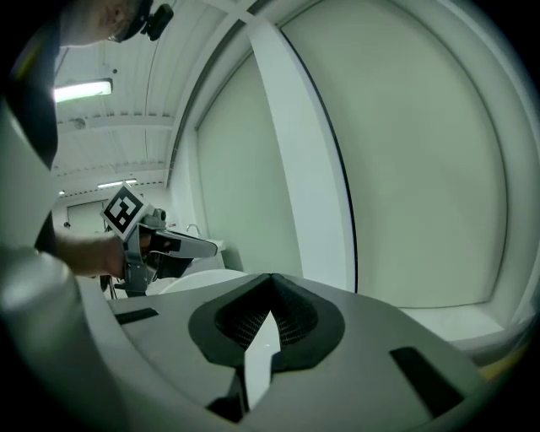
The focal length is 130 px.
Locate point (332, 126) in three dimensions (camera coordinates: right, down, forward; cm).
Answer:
(29.2, -42.7, 50.6)

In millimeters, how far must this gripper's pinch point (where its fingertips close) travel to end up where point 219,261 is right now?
1219

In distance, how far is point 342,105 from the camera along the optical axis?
17.56 inches

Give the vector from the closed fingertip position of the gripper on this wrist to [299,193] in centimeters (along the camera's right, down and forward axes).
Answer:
(12.5, -14.0, 40.8)

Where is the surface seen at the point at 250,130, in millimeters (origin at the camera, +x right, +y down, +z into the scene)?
(-170, -674, 900)

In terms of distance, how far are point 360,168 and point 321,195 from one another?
9.30 inches

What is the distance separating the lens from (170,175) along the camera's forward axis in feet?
11.268

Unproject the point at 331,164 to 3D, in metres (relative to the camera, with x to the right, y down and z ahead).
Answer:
(0.212, -0.177, 0.411)

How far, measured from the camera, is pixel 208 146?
144.1cm

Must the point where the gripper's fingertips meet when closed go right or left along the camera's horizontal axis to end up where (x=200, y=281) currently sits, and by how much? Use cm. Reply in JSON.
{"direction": "left", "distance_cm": 52.9}

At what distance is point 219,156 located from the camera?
1269 mm

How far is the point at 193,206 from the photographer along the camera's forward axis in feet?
5.472

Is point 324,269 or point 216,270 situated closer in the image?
point 324,269

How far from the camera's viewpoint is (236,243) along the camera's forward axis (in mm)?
1254

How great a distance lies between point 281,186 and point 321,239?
43.7cm

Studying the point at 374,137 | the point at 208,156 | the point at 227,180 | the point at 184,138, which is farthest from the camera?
the point at 184,138

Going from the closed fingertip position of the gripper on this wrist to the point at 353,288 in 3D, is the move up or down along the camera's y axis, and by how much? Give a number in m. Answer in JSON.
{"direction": "down", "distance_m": 0.304}

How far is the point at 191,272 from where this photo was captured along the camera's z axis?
3.126 feet

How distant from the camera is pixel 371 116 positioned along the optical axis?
37.9 centimetres

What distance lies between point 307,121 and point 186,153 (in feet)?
6.414

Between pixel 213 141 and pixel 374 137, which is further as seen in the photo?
pixel 213 141

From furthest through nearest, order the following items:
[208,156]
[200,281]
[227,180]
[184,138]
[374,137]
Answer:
[184,138]
[208,156]
[227,180]
[200,281]
[374,137]

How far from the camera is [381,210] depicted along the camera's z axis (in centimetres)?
43.3

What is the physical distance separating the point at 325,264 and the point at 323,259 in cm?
2.3

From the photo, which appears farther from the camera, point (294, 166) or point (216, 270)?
point (216, 270)

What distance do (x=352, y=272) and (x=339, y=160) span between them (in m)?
0.513

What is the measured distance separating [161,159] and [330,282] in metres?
4.320
